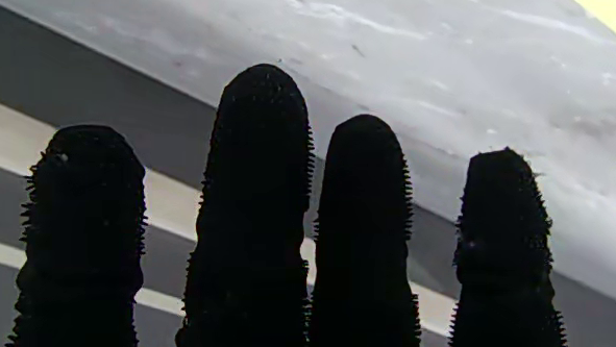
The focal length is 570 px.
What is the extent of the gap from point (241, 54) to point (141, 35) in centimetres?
7.1

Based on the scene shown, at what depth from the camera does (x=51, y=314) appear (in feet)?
0.320

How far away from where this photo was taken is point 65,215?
0.097 metres

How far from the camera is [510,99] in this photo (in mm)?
296

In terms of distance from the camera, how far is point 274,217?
0.292ft

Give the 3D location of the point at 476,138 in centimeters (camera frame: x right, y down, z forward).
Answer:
(11.0, -2.3, 36.2)

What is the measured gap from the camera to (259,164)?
0.293 feet

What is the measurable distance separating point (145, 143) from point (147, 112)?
2.4 cm

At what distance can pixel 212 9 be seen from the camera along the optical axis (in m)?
0.302

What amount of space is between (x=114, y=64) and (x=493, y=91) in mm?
281

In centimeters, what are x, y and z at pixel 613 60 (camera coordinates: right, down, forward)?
(12.8, -4.7, 22.9)

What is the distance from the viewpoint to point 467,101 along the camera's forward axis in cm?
31.3

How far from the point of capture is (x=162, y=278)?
46.7 centimetres

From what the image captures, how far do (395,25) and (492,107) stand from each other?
8.9 centimetres

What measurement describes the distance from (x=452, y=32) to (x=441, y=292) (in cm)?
41.5

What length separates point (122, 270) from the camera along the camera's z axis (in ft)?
0.337

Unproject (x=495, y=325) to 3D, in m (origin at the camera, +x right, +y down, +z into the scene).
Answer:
(0.033, 0.027, 0.100)

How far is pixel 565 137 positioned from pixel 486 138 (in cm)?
5.2
